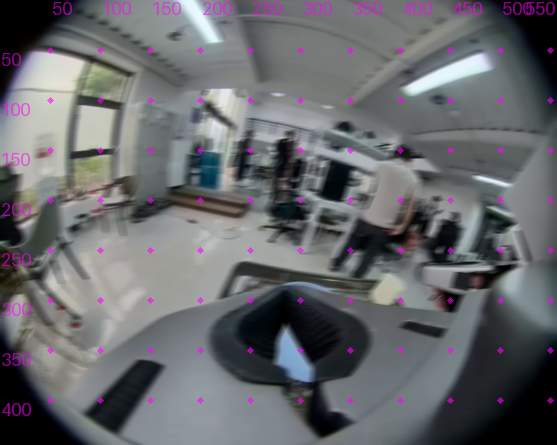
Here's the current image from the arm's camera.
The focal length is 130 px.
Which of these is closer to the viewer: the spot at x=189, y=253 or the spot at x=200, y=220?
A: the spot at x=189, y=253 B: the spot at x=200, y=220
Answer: A
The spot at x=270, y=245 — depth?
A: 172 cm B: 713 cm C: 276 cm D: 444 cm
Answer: A
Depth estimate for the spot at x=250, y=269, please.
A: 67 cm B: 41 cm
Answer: B
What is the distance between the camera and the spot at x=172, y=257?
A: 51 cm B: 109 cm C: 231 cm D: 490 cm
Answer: B
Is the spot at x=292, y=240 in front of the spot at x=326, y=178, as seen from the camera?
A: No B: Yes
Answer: A
